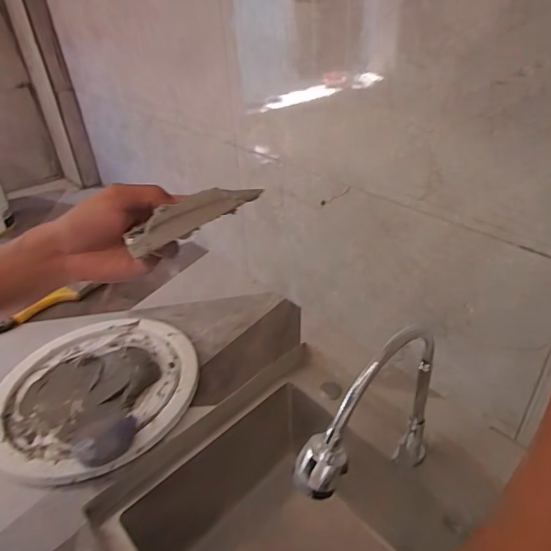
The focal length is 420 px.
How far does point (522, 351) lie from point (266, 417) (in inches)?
21.13

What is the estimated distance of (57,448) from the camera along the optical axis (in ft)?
2.06

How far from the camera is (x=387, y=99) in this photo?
502 millimetres

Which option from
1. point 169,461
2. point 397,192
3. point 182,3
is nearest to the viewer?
point 397,192

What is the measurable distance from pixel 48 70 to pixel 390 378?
125.0 cm

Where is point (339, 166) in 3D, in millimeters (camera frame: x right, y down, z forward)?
(97, -163, 611)

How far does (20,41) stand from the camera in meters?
1.19

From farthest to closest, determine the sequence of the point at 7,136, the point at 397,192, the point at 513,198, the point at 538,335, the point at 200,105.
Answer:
the point at 7,136
the point at 200,105
the point at 397,192
the point at 538,335
the point at 513,198

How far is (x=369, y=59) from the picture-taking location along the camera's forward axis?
495 millimetres

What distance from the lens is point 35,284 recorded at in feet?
1.24

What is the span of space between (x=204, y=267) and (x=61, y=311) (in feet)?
0.96

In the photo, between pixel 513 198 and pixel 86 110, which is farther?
pixel 86 110

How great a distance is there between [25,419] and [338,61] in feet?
2.23

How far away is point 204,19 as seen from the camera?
2.335 feet

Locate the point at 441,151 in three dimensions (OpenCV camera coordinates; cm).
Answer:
(20.2, -15.1, 48.1)

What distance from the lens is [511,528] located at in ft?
0.83

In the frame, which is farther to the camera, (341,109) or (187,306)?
(187,306)

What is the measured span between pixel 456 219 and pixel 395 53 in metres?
0.22

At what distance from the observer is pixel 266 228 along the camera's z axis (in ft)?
2.75

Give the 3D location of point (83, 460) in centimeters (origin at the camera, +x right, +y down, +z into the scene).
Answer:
(-24.1, 23.4, 58.1)

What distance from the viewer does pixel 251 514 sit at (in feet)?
2.49

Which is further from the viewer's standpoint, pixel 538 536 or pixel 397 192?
pixel 397 192

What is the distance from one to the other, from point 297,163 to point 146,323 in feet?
1.35
